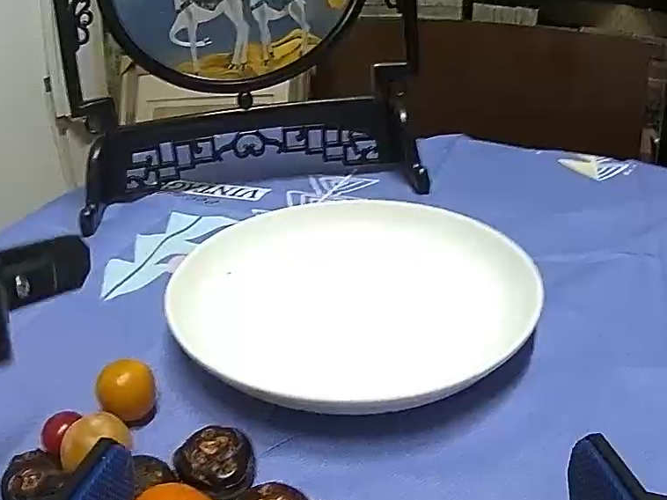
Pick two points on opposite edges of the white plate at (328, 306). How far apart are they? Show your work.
Physical size ≈ 24.3 cm
Edge pixels: (165, 307), (541, 307)
Apparent size = 541 - 165 = 376 px
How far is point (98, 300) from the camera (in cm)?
41.8
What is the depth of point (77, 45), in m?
0.503
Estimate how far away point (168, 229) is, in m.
0.521
